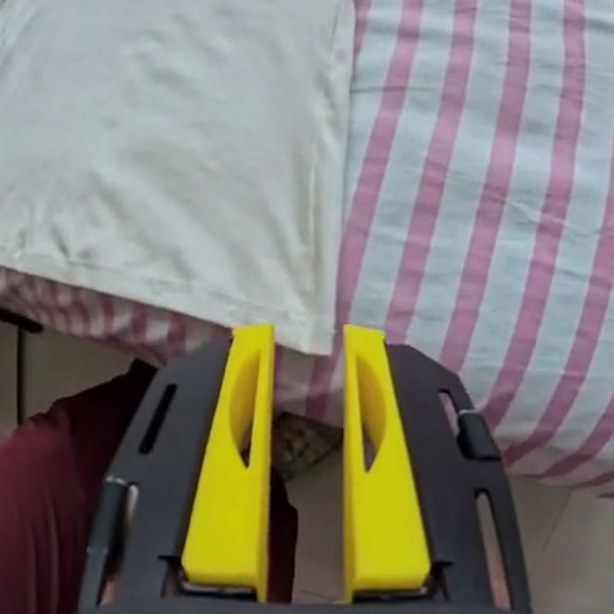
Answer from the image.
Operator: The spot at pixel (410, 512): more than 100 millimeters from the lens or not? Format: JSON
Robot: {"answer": false}
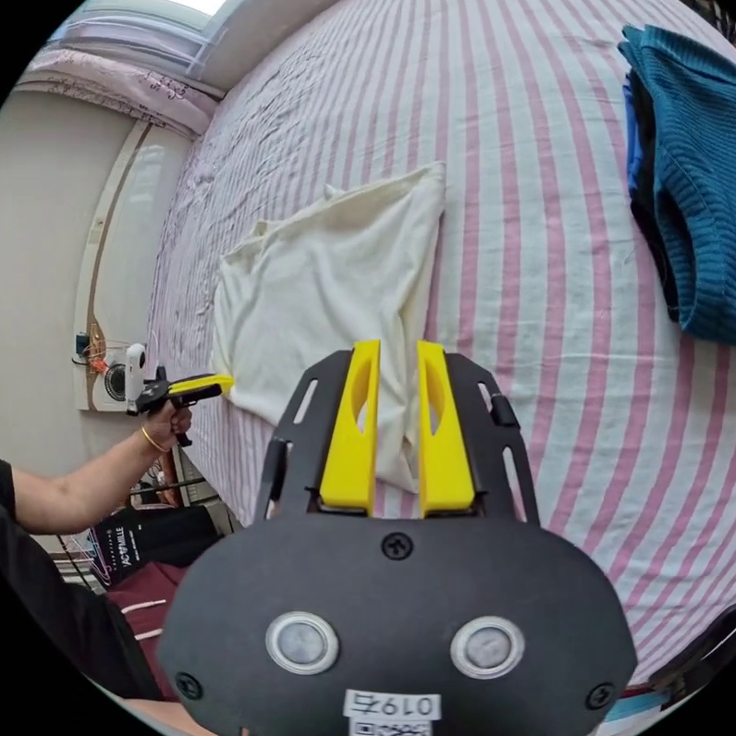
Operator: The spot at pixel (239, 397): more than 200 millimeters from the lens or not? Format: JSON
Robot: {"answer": true}
